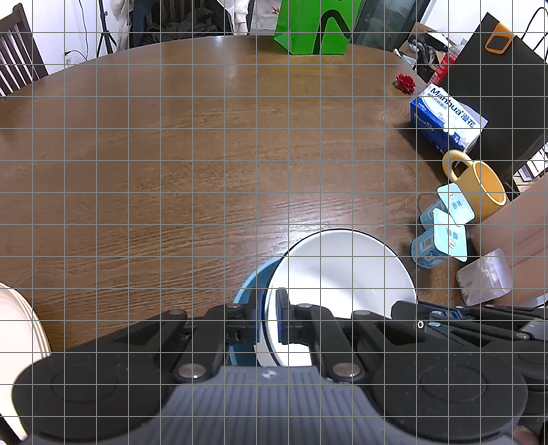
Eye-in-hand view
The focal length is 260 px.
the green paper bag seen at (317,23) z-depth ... 48.4 cm
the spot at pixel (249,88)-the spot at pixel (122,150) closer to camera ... the spot at pixel (122,150)
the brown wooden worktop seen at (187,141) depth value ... 36.1 cm
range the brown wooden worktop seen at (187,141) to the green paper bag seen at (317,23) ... 43.6 cm
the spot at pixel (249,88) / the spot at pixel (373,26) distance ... 250.4 cm
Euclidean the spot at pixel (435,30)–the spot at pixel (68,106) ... 303.0 cm
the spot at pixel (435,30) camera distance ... 176.1 cm
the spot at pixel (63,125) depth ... 34.3 cm
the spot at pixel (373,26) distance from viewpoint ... 194.7 cm
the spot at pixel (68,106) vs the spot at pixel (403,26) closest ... the spot at pixel (68,106)
